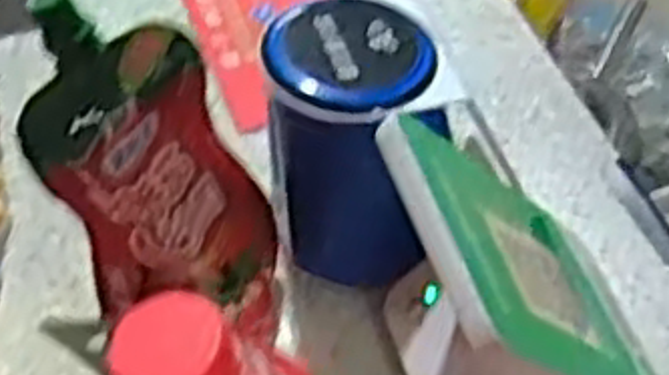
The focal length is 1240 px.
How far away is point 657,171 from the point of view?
107.5 centimetres

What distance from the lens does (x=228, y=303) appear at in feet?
1.770

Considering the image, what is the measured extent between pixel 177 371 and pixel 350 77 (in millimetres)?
208

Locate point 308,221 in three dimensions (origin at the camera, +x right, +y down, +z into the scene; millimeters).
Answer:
(-12, 16, 588)

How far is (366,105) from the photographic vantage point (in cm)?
49.6

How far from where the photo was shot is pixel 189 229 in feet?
1.665

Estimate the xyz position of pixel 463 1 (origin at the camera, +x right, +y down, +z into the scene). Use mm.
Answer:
(72, -105, 687)

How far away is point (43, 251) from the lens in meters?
0.630

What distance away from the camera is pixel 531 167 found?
61.8cm

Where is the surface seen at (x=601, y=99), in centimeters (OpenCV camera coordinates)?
(24.0, -7.9, 109.0)

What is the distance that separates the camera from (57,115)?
44.5 centimetres

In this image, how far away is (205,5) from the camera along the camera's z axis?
0.716 metres

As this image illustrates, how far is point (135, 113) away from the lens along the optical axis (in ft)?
1.522

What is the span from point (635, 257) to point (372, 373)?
135 millimetres
